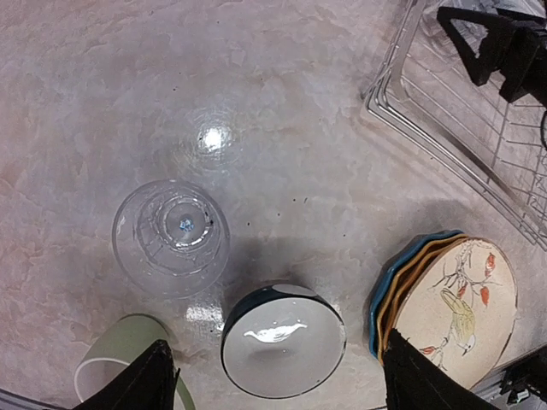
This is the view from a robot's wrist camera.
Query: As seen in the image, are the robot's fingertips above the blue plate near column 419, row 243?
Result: No
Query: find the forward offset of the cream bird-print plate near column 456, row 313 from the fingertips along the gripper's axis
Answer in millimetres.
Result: Around 139 mm
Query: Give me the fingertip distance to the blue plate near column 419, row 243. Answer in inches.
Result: Around 10.4 in
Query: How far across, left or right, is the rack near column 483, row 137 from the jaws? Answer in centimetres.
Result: 28.2 cm right
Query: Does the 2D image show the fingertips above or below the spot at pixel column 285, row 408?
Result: Above
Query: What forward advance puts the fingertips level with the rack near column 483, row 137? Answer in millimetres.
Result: Around 276 mm
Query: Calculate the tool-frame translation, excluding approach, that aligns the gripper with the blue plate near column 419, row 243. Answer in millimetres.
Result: 159 mm right, 84 mm down
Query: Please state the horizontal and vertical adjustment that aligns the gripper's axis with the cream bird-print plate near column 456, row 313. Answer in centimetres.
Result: 20.7 cm right, 14.9 cm down
